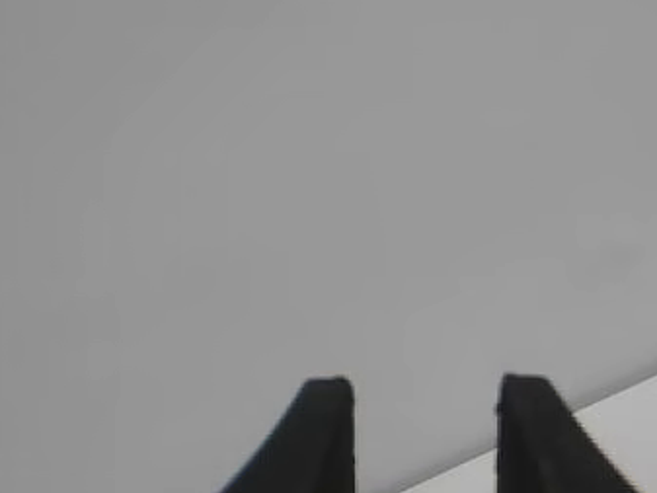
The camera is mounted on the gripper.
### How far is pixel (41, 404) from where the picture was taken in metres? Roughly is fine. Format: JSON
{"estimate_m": 0.56}

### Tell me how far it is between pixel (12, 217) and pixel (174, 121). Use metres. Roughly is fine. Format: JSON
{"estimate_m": 0.09}

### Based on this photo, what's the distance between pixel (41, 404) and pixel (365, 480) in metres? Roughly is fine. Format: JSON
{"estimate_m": 0.20}

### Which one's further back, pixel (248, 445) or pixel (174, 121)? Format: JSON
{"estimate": "pixel (248, 445)"}

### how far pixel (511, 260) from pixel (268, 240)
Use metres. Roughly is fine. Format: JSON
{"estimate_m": 0.14}

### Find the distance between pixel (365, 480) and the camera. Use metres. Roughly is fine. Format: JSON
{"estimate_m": 0.63}

